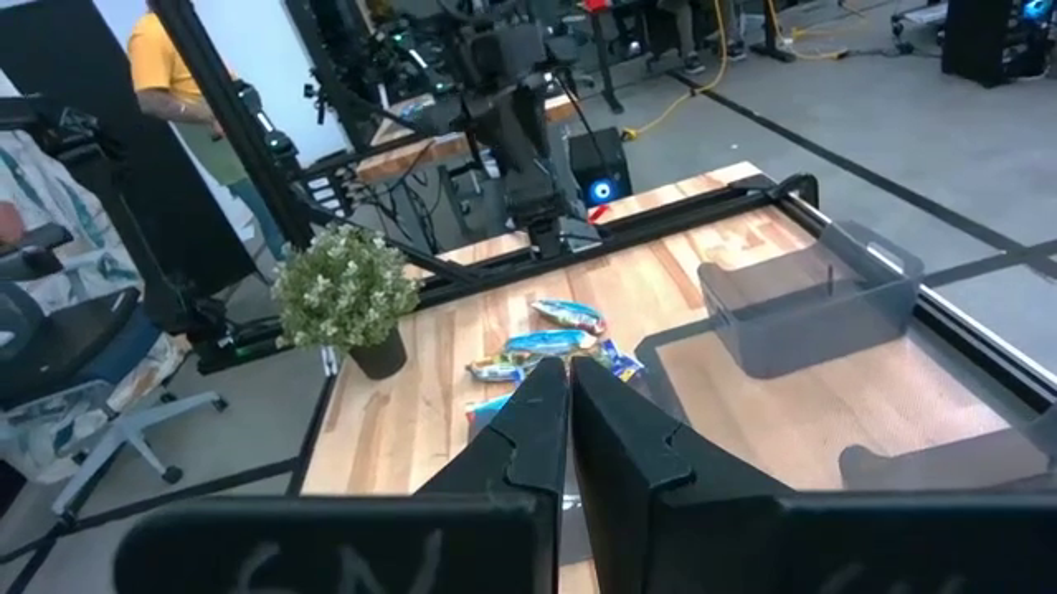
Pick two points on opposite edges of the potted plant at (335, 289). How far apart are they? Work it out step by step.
Physical span ≈ 16.5 cm
Edge pixels: (279, 266), (399, 316)
Span in pixels = √((399 - 279)² + (316 - 266)²) = 130 px
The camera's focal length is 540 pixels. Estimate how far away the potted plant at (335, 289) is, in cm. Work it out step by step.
Depth = focal length × physical span / span in pixels = 540 × 16.5 / 130 = 68.5 cm
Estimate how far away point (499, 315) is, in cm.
81.7
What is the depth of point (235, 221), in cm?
346.3
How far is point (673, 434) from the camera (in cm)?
7.3
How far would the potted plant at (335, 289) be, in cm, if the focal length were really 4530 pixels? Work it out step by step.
Depth = focal length × physical span / span in pixels = 4530 × 16.5 / 130 = 575.0 cm
